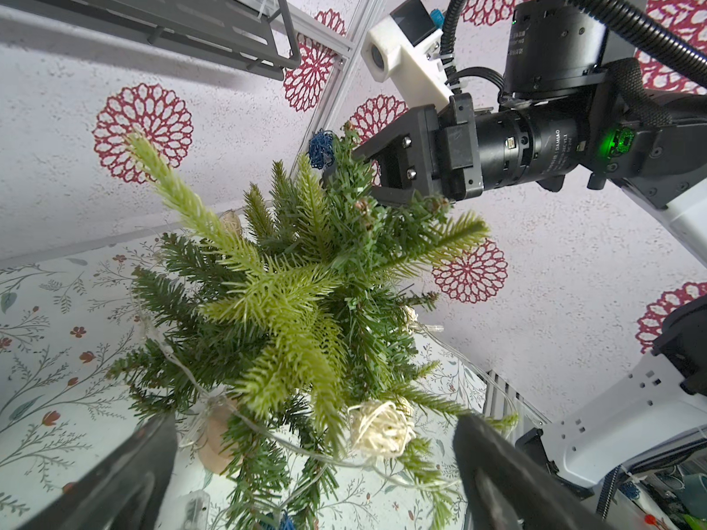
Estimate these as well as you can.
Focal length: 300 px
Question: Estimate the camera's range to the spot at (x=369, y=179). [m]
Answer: 0.18

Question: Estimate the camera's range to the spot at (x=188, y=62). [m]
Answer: 0.45

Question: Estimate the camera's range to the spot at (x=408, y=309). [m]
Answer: 0.22

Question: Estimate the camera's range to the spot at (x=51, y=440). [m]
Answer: 0.29

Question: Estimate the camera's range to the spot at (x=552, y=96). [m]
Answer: 0.22

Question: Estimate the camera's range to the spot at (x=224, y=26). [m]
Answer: 0.37

